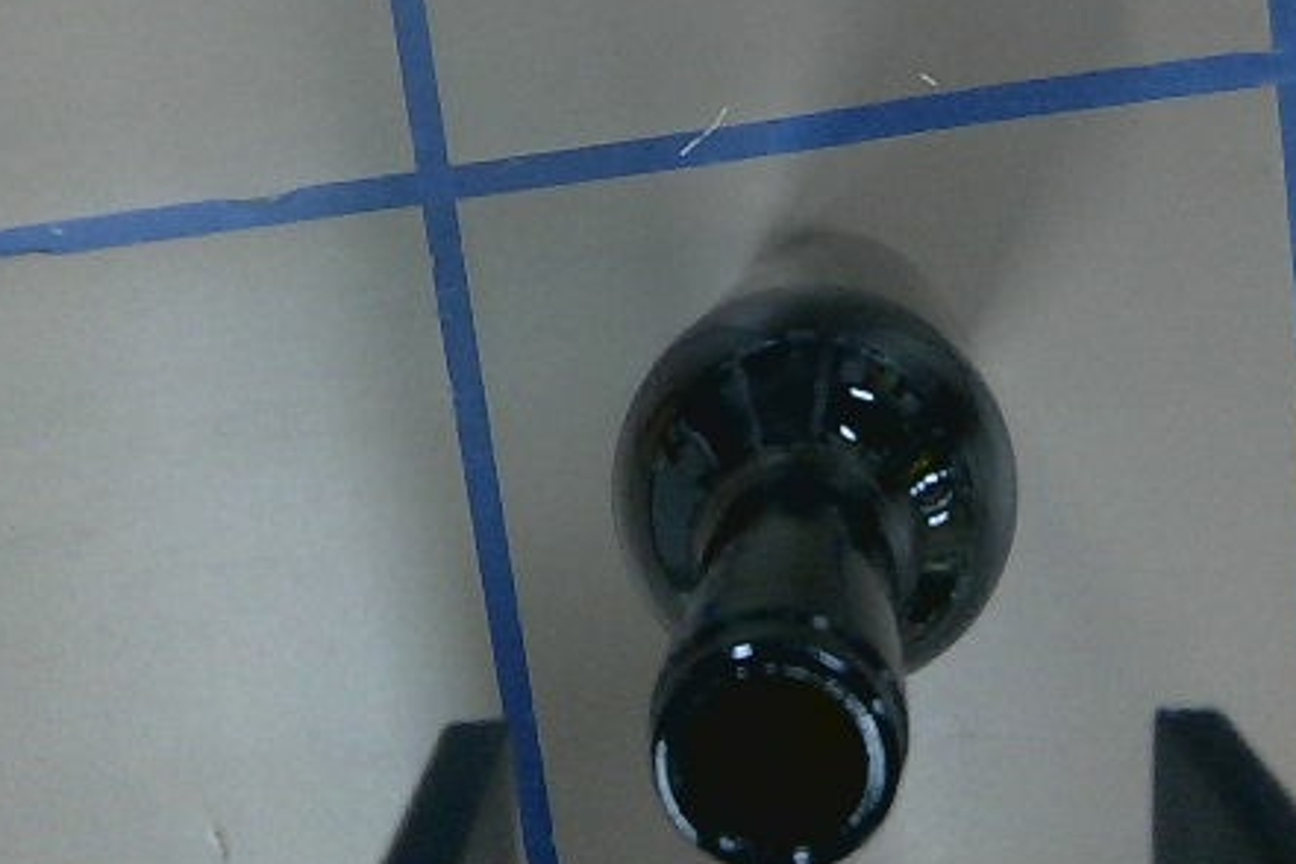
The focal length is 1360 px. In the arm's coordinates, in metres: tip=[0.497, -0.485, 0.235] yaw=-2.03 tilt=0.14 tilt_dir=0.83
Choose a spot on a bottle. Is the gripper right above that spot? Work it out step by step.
Bottle: at (815, 459)
Where the gripper would land: (829, 769)
Gap right in the image: about -0.005 m
Gap up in the image: about 0.026 m
Image right, in the arm's axes = (cos(yaw), sin(yaw)) = (cos(-2.03), sin(-2.03)) = (-0.443, -0.896)
Image up, in the arm's axes = (-sin(yaw), cos(yaw)) = (0.896, -0.443)
Move = gap right * image right + gap up * image up = -0.005 * (-0.443, -0.896) + 0.026 * (0.896, -0.443) = (0.026, -0.007) m
Target = tip + move = (0.497, -0.485) + (0.026, -0.007) = (0.523, -0.492) m
Distance to move = sqrt(0.026^2 + (-0.007)^2) = 0.027 m
Lined up (within 0.02 m)? 0.027 >= 0.02, so no
